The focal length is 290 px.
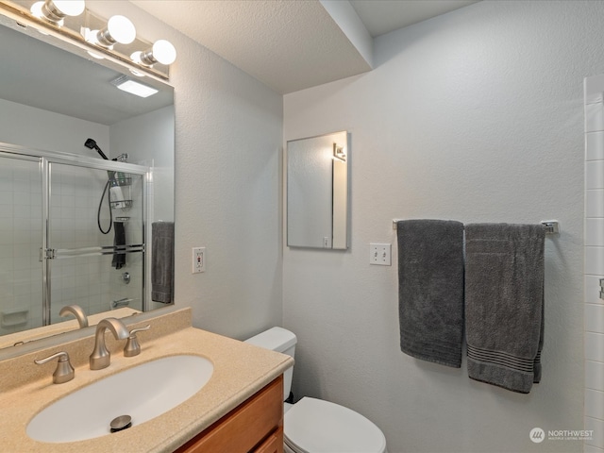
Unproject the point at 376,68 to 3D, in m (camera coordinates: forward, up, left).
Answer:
(1.57, 0.85, -0.40)

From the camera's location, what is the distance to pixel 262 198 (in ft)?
5.72

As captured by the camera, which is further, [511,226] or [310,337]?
[310,337]

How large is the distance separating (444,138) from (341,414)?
1.42m

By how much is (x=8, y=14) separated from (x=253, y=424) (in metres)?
1.39

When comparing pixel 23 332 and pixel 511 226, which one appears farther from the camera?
pixel 511 226

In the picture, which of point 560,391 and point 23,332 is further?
point 560,391

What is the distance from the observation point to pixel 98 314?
104 centimetres

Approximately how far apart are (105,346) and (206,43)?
132 centimetres

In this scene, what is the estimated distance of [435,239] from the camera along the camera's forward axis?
1326 millimetres

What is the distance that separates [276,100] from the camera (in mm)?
1843

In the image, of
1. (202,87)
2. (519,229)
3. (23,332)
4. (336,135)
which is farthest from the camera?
(336,135)

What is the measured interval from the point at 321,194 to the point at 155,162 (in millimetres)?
887

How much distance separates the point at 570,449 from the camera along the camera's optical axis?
116cm

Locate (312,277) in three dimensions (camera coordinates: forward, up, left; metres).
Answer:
(1.79, -0.31, -0.07)

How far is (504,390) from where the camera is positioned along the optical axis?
1.27m

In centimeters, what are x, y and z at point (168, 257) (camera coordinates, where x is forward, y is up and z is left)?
(125, -13, 57)

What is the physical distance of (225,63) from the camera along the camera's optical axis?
1484 millimetres

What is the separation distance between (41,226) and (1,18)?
1.96ft

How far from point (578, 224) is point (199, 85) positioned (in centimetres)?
170

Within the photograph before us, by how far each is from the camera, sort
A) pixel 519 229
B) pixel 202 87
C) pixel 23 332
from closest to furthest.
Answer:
pixel 23 332 → pixel 519 229 → pixel 202 87

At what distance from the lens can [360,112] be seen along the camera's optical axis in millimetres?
1616

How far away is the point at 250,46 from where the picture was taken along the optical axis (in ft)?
4.52
